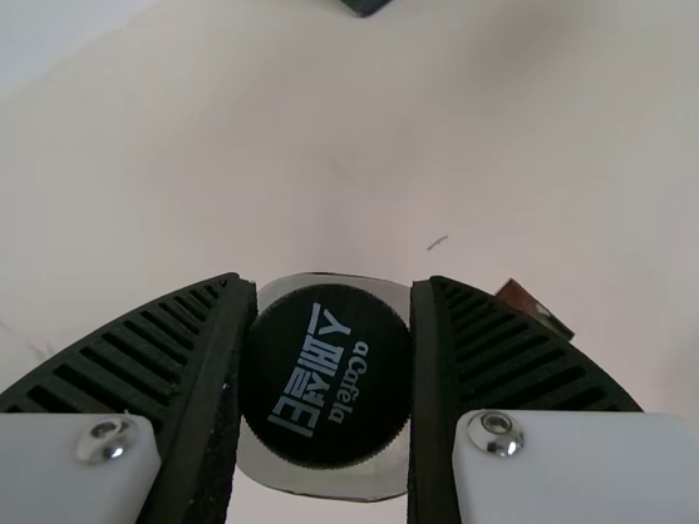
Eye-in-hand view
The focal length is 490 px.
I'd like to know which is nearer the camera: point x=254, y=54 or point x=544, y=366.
The nearer one is point x=544, y=366.
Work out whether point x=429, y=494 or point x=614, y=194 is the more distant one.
point x=614, y=194
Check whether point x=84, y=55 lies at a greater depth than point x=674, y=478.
yes
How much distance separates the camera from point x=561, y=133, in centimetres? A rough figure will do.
The camera is 40cm from point x=561, y=133.
